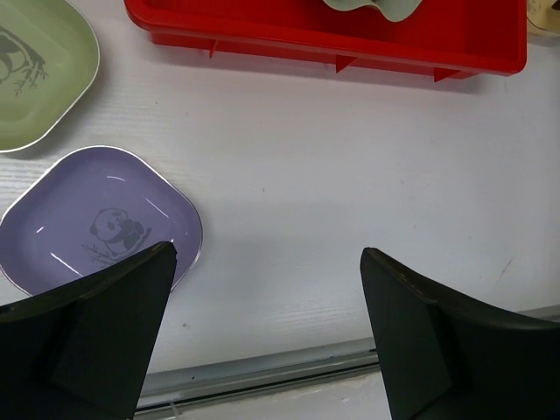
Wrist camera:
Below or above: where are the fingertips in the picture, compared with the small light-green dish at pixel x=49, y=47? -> below
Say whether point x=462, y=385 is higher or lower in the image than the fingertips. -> lower
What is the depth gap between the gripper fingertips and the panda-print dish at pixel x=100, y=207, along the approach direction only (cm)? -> about 12.4 cm
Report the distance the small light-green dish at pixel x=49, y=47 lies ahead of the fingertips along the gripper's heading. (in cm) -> about 22.3 cm
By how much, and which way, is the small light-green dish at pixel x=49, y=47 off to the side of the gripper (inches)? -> left by 8.0 in
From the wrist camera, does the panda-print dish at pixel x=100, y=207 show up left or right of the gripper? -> left
